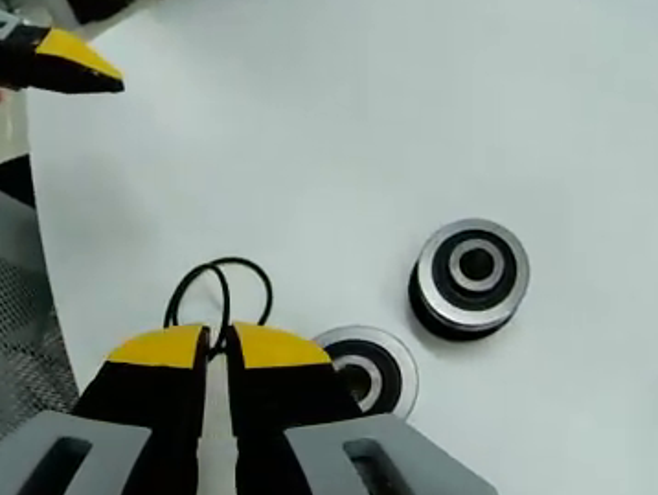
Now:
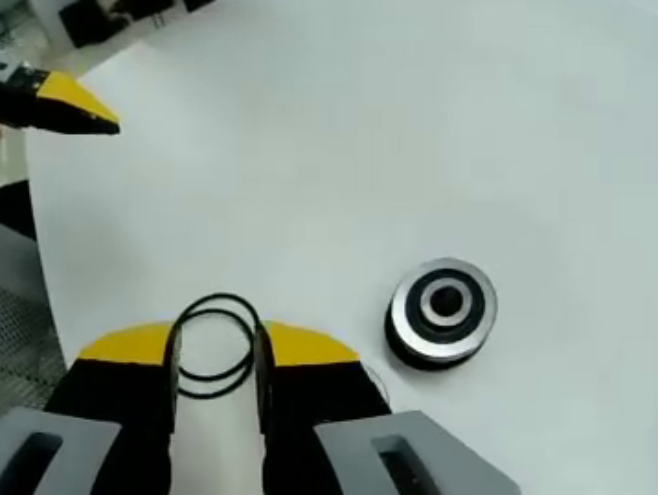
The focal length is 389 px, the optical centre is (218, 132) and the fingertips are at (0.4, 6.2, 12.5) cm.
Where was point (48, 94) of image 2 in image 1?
[48, 51]
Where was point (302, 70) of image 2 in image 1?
[313, 33]
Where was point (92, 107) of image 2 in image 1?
[94, 63]
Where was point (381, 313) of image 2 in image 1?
[405, 278]
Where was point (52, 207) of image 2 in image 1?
[52, 172]
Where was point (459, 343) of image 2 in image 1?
[491, 311]
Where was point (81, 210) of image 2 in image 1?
[84, 176]
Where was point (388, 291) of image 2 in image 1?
[412, 255]
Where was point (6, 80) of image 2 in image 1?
[4, 37]
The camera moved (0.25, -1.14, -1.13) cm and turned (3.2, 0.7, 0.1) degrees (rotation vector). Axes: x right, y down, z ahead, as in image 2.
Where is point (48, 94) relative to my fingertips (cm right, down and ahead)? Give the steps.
Same point in image 1: (48, 51)
Lens distortion: too large to triangulate
Depth ~ 18.7 cm
Right of the camera ~ -8.7 cm
Down from the camera ~ -1.9 cm
Offset = (right, down, depth) - fingertips = (-8.7, -1.9, 18.7) - (0.4, 6.2, 12.5) = (-9.1, -8.1, 6.2) cm
Between the fingers? no
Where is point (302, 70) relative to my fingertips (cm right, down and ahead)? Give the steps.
Same point in image 1: (313, 33)
Lens distortion: too large to triangulate
Depth ~ 31.2 cm
Right of the camera ~ 6.9 cm
Down from the camera ~ -5.0 cm
Offset = (right, down, depth) - fingertips = (6.9, -5.0, 31.2) - (0.4, 6.2, 12.5) = (6.5, -11.2, 18.7) cm
Between the fingers? no
